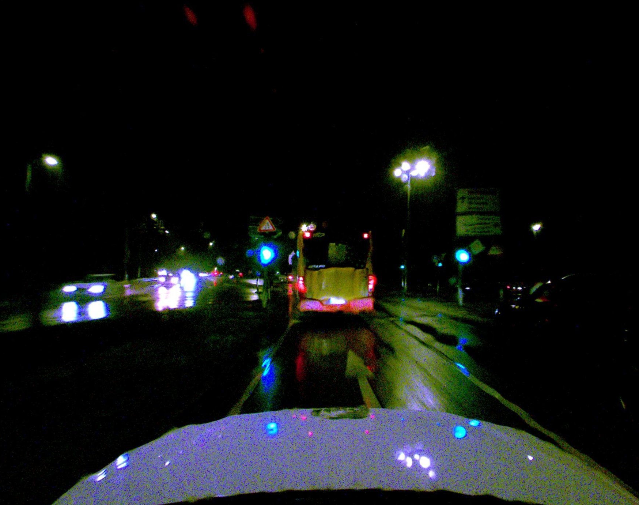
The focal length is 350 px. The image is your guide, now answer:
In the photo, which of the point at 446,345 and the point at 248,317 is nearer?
the point at 446,345

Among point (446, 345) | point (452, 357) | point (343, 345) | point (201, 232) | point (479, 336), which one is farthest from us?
point (201, 232)

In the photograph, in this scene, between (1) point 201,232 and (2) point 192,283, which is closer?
(2) point 192,283

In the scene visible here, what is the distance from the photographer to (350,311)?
11.1 metres

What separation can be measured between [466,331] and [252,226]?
10.8 metres

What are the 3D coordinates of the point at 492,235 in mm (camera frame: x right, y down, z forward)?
(8389, -821, 16875)

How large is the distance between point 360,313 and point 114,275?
19.1 meters

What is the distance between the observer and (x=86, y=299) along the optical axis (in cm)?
2080

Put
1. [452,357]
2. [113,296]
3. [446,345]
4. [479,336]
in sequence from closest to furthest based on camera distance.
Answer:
[452,357]
[446,345]
[479,336]
[113,296]

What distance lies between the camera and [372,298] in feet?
36.8

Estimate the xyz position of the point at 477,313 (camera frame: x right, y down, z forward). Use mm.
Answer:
(5887, 2241, 12759)

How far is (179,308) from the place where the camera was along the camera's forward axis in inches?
501

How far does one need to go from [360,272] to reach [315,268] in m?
1.41

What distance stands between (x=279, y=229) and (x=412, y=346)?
10626 mm

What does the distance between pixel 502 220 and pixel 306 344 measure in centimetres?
1182

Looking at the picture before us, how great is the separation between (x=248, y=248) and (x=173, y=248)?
1051 centimetres

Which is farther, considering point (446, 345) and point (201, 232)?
point (201, 232)

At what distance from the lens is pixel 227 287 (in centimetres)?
635

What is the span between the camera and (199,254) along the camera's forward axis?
6.24 metres

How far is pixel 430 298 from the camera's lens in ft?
65.2

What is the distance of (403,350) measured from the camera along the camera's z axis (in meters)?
6.85

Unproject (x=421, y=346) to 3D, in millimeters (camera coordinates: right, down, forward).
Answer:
(2107, 1916, 7119)

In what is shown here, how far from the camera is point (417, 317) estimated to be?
1202 centimetres
